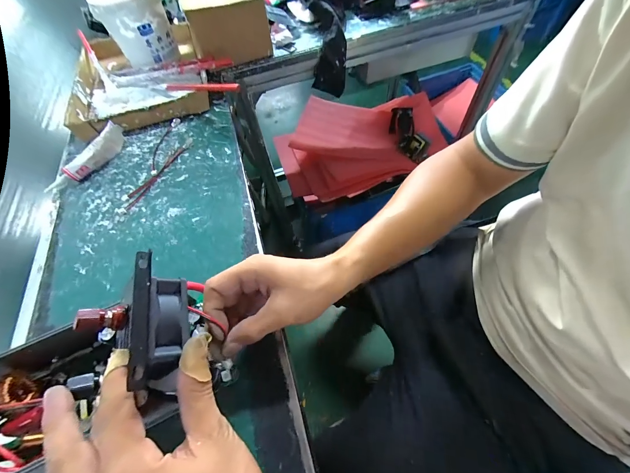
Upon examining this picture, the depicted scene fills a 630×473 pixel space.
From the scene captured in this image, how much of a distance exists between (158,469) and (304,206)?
120.4cm

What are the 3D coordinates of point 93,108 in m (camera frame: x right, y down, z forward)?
(-0.430, -0.249, 0.529)

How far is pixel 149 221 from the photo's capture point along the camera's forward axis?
0.371 meters

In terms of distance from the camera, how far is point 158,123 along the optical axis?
0.491 m

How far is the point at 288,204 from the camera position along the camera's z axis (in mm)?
1299

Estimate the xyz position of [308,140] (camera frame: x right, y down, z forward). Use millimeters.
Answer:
(-26, -361, 1023)

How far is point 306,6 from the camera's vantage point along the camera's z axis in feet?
2.081

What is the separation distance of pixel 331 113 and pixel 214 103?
0.674 metres

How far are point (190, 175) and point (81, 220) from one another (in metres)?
0.160

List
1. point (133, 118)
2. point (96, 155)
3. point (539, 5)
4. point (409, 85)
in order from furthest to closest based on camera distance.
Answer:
point (409, 85), point (539, 5), point (133, 118), point (96, 155)

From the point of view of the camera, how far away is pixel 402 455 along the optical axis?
36.5 centimetres

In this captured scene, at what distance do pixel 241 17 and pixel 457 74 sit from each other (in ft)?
4.140

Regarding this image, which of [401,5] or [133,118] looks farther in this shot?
[401,5]

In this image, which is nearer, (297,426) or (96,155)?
(297,426)

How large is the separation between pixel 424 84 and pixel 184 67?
4.046ft

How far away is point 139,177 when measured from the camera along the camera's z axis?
0.419m

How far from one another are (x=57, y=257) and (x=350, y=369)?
0.448 m

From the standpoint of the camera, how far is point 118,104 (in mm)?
523

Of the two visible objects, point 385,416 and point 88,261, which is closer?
point 88,261

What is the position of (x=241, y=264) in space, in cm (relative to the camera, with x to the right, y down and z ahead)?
(-6.3, 2.4, 23.2)

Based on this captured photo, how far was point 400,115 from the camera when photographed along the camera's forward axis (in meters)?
0.974

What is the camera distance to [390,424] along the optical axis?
0.392 meters

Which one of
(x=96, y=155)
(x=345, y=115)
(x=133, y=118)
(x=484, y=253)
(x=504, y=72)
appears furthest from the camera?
(x=345, y=115)
